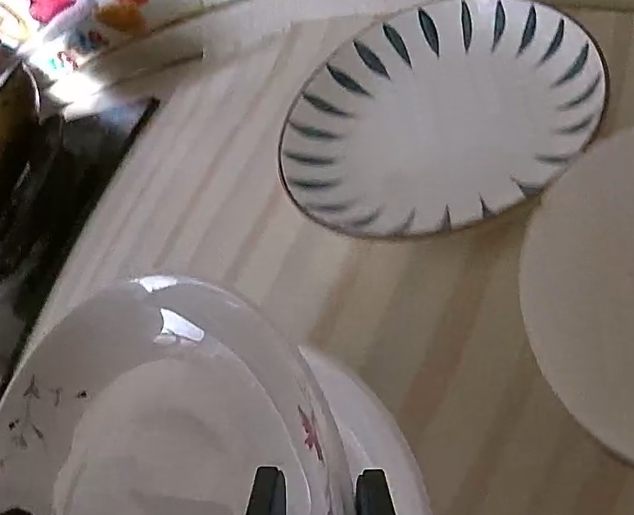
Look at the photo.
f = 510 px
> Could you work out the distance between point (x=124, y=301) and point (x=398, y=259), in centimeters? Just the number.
12
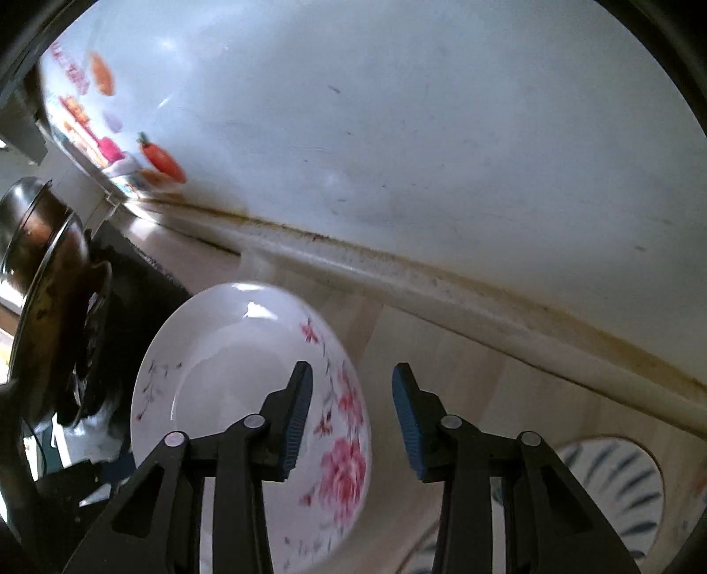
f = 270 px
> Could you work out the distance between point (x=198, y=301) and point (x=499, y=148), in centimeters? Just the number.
20
